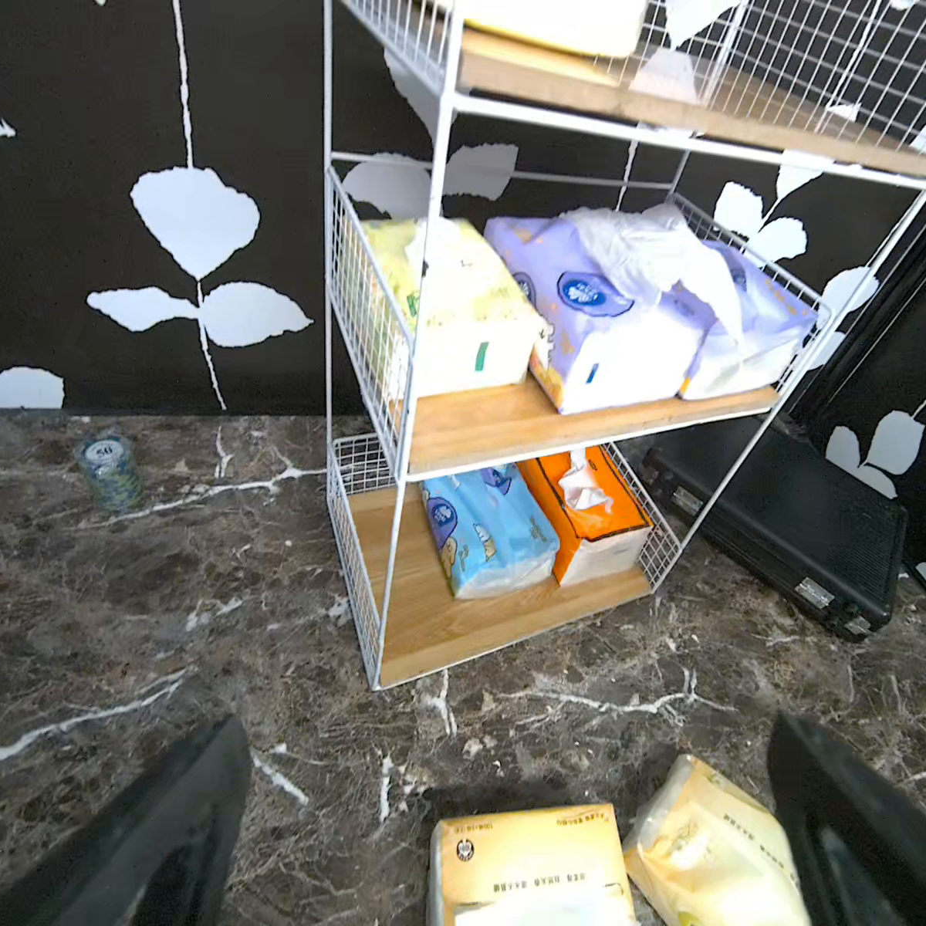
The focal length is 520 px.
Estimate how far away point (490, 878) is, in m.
0.32
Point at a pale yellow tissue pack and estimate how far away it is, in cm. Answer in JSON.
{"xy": [528, 866], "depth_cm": 32.6}
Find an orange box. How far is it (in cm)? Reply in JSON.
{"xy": [600, 535], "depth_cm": 49.4}
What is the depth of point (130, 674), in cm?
39.4
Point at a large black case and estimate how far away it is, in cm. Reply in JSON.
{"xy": [801, 522], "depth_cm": 60.0}
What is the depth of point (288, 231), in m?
0.51
